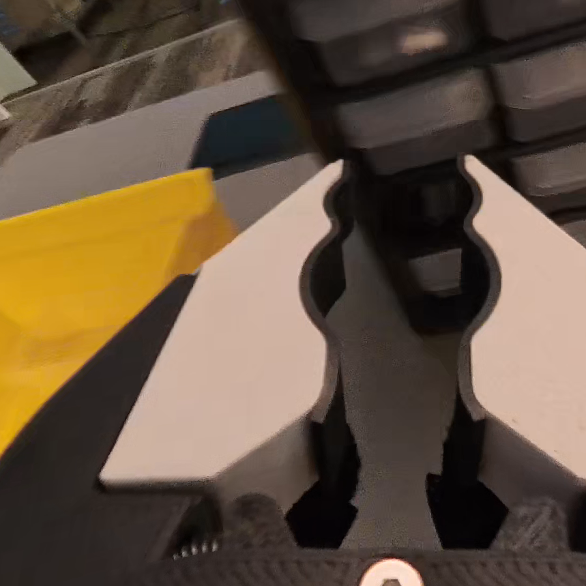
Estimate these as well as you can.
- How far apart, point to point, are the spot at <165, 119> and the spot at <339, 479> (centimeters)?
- 46.5 centimeters.
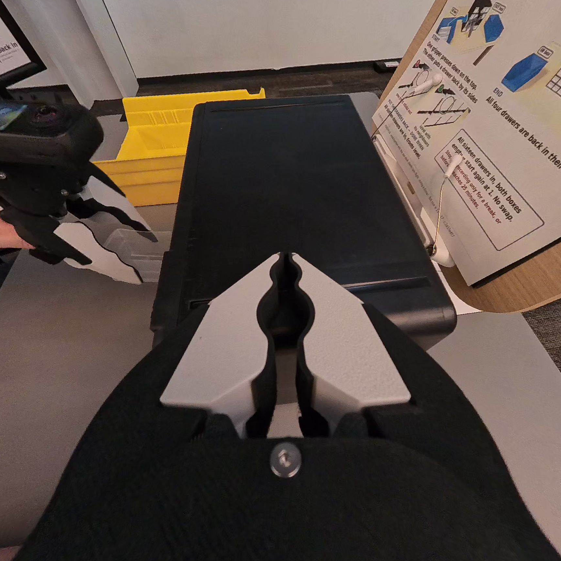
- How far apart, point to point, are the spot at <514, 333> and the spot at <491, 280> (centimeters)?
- 20.6 centimeters.
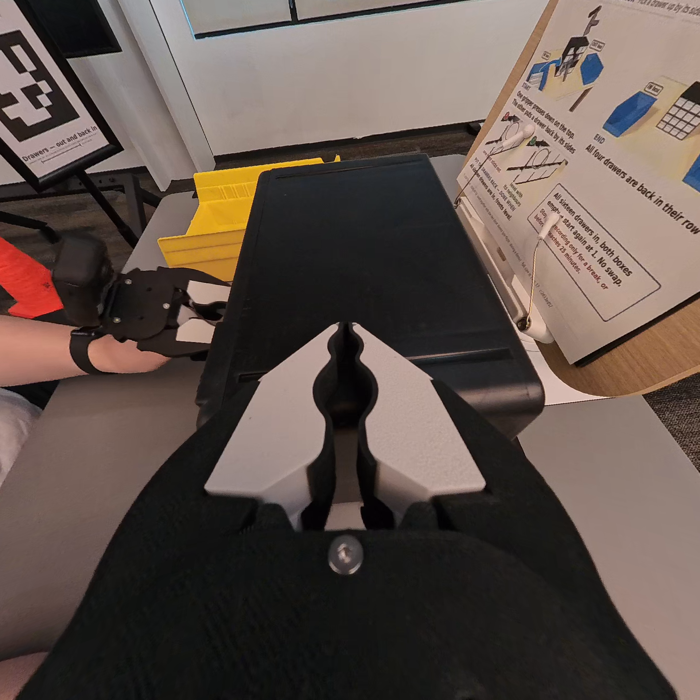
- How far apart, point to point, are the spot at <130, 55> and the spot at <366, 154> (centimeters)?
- 167.3 centimeters.
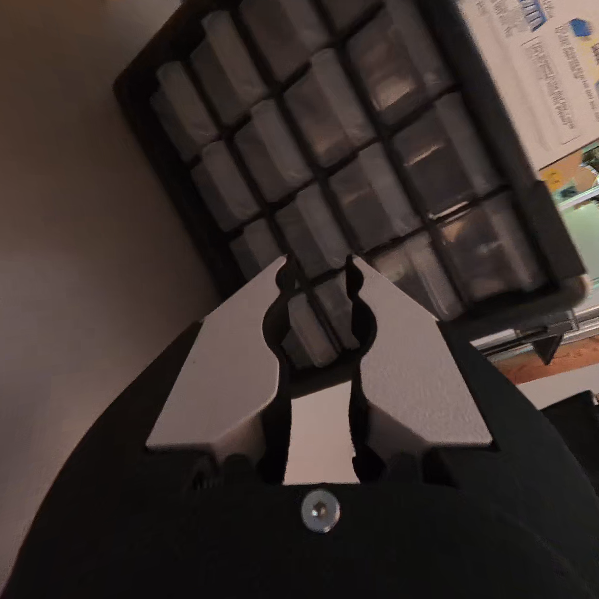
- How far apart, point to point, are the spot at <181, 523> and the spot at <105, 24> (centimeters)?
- 36.6 centimeters.
